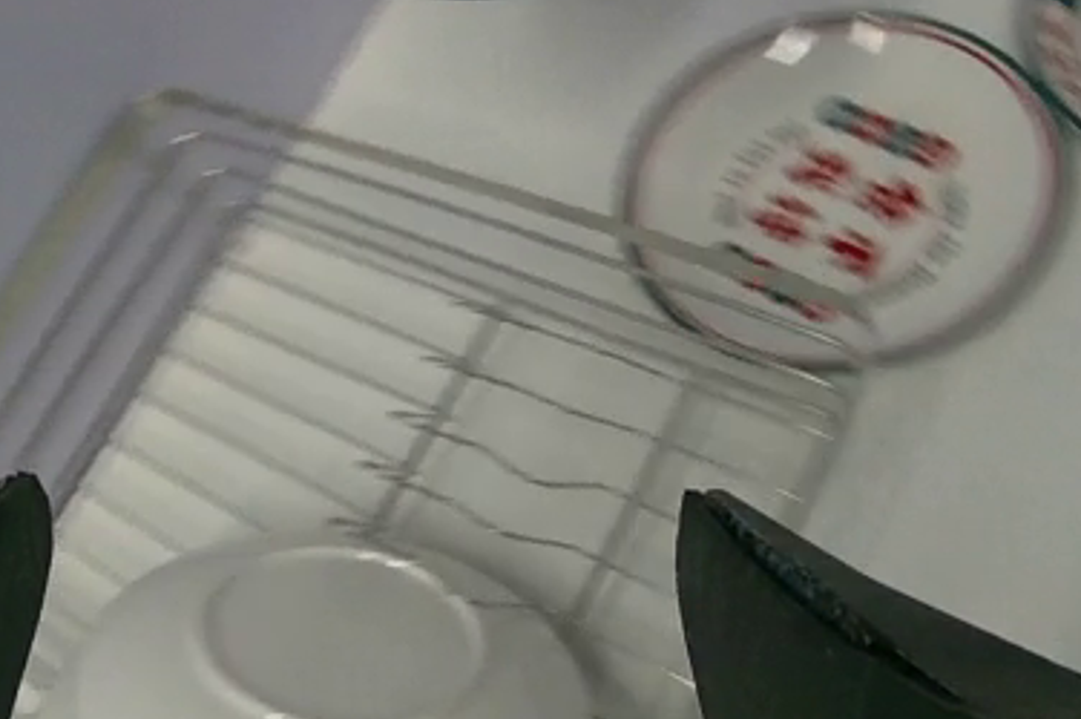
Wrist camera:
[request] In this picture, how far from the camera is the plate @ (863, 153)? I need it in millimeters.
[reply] 551 millimeters
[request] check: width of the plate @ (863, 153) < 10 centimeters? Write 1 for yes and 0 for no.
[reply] 0
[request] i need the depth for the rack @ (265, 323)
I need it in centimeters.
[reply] 64.7 centimeters
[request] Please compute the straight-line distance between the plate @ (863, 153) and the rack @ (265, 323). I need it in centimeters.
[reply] 33.0 centimeters
